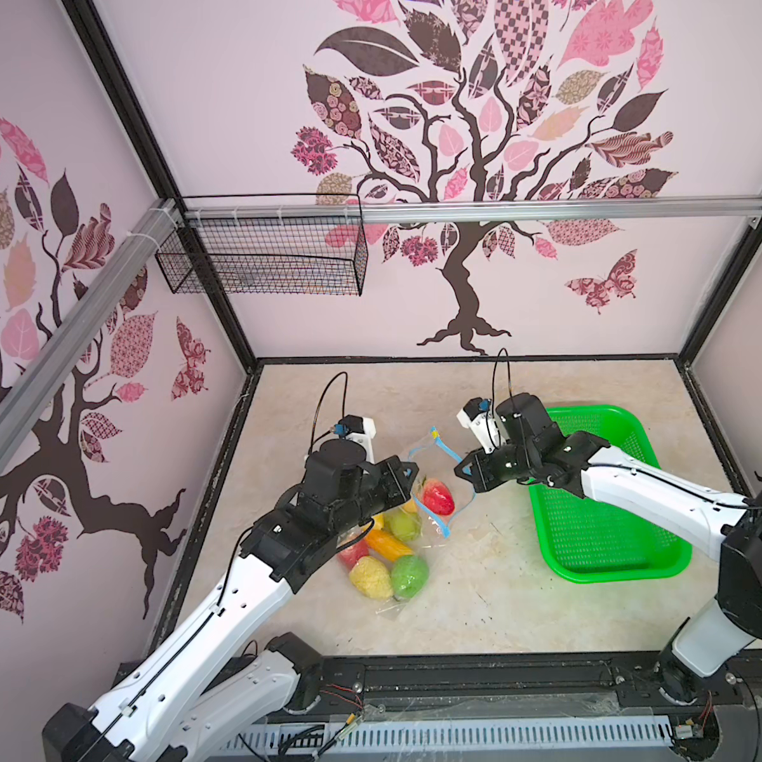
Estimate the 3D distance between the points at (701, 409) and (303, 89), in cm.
112.9
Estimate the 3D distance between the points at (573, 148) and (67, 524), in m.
1.057
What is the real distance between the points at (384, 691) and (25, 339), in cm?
74.2
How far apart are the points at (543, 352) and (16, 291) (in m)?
1.067
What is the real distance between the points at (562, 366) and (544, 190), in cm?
44.9
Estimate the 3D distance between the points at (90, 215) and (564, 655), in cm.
105.8
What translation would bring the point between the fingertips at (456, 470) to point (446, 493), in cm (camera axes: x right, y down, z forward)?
-1.7, 4.1, 0.8
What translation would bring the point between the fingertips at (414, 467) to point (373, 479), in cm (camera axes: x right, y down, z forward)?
-5.0, 0.3, -10.5
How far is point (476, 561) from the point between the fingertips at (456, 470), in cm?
20.6
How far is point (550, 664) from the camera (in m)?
0.790
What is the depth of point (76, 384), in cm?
70.1
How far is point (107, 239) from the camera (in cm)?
76.4
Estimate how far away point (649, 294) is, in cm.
116.2
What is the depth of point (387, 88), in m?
0.786
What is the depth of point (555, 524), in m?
0.938
